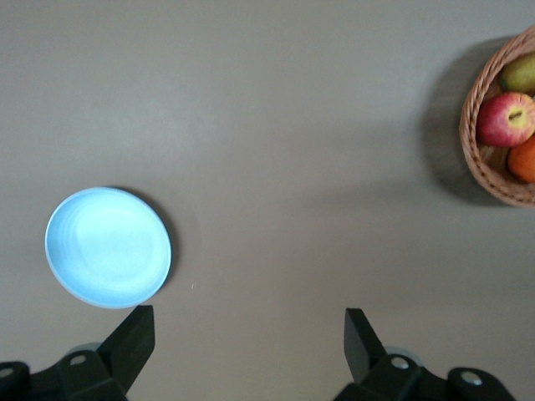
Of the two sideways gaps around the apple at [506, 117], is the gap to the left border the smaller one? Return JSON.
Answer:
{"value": "no"}
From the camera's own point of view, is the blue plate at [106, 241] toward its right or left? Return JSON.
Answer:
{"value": "left"}
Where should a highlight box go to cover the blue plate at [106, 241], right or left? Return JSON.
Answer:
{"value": "left"}
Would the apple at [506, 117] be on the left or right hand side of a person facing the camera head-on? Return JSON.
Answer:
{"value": "left"}
